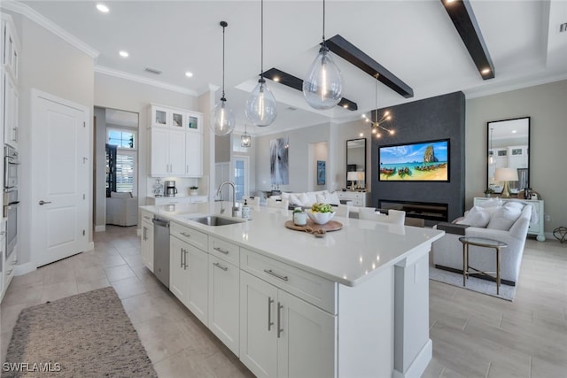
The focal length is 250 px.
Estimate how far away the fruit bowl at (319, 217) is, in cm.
197.1
